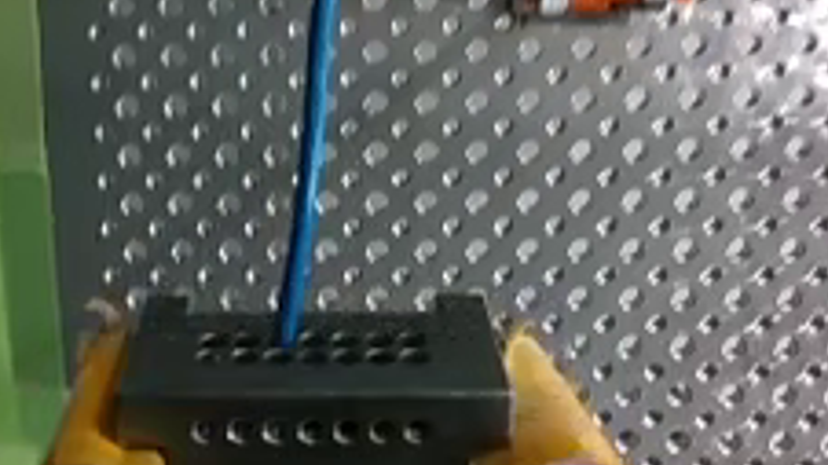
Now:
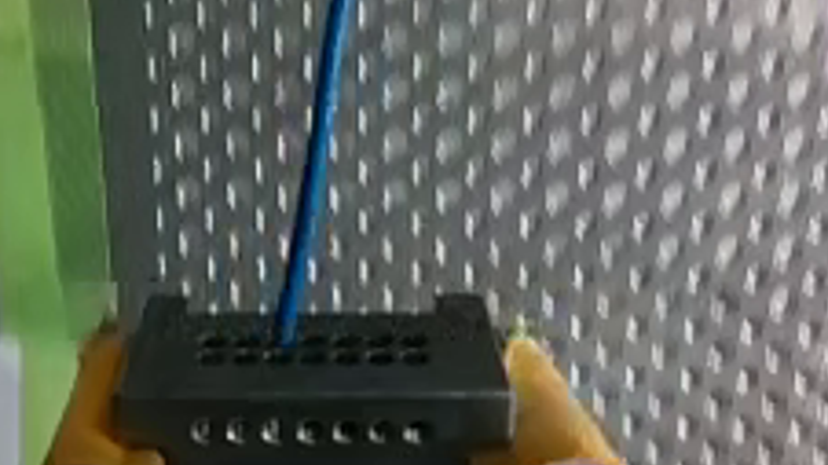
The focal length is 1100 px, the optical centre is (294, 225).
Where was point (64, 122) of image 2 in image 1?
[19, 234]
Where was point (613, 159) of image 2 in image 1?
[526, 259]
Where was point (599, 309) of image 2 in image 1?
hidden
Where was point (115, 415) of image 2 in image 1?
on the gripper
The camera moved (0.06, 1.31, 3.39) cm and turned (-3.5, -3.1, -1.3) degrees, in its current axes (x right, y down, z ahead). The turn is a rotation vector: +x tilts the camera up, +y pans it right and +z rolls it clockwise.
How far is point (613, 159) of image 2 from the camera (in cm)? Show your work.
Match in image 1: (526, 259)
Lens distortion: small
With the camera's turn undone = (526, 259) rotated by (3.5, 3.1, 1.3) degrees = (589, 198)
Shift in y = 198 − 159 = 39 px
Pixels from centre = 198 − 225 = -27 px
Depth = (focal length × move down − pixels from centre × move ahead) / shift = (1100 × 1.31 − (-27) × 3.39) / 39 = (1441 − (-91.53)) / 39 = 1532.53 / 39 = 39.3 cm
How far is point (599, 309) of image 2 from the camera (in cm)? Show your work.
Match in image 1: hidden, so can't triangulate
Depth ≈ 41.4 cm
